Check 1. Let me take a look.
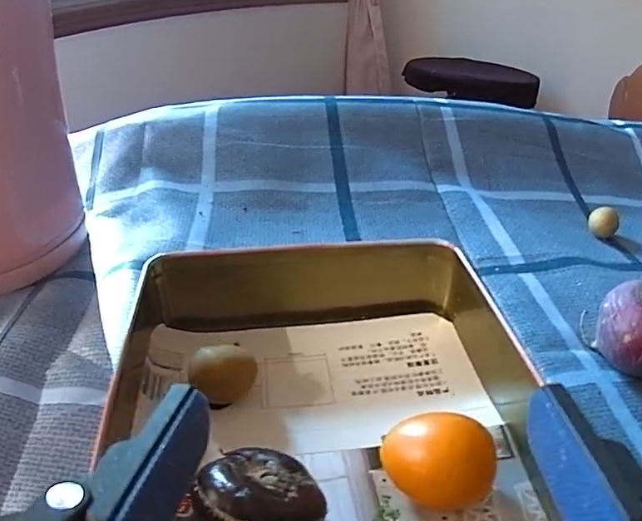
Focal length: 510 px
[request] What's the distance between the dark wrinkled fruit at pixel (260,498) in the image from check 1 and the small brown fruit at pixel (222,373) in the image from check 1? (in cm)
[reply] approx. 7.4 centimetres
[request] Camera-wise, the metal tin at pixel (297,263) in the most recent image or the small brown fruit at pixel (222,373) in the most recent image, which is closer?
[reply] the small brown fruit
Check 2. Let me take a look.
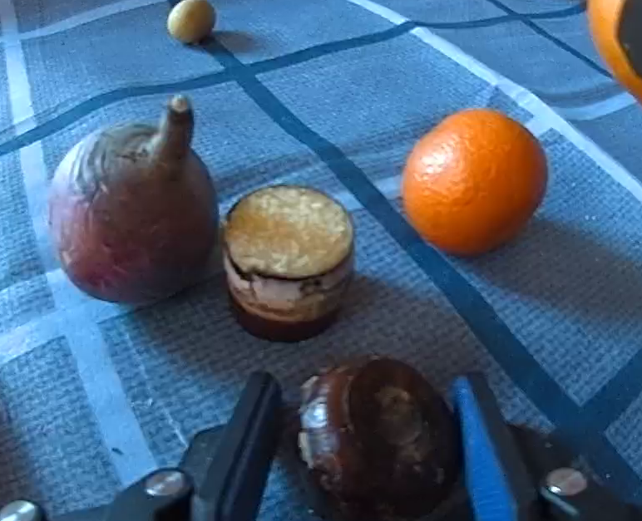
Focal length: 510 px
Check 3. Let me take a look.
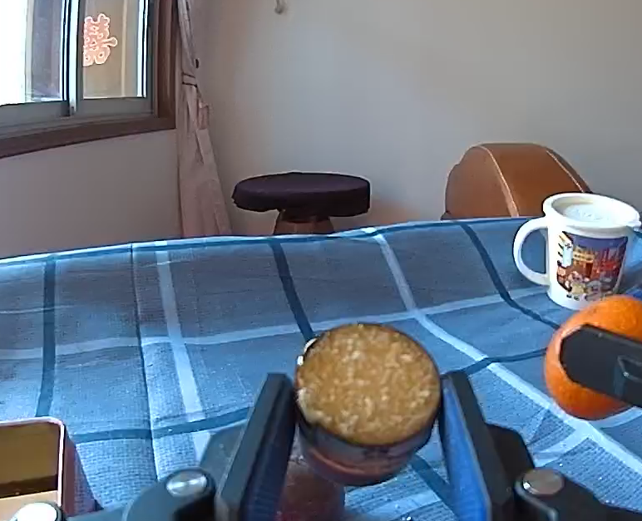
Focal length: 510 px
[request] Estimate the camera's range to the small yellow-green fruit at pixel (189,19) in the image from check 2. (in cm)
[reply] approx. 24.1 centimetres
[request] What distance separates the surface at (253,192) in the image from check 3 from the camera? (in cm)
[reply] approx. 211.5 centimetres
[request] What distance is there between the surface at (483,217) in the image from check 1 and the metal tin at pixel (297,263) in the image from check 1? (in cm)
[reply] approx. 17.7 centimetres
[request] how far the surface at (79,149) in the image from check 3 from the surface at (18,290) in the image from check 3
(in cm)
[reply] approx. 147.2 centimetres
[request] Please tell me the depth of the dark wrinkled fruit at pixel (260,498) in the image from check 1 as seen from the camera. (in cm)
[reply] approx. 14.1 centimetres
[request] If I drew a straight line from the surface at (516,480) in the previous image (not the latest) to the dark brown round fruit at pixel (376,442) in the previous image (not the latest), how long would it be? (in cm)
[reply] approx. 3.0 centimetres
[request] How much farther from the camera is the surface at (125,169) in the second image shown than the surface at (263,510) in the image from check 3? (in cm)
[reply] 3.4 centimetres
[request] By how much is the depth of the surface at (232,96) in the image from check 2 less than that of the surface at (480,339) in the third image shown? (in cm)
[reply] 18.5 centimetres
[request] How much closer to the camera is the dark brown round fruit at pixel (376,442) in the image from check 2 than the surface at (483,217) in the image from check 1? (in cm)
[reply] 26.5 centimetres
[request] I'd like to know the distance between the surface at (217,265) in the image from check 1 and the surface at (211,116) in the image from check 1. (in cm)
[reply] approx. 22.0 centimetres
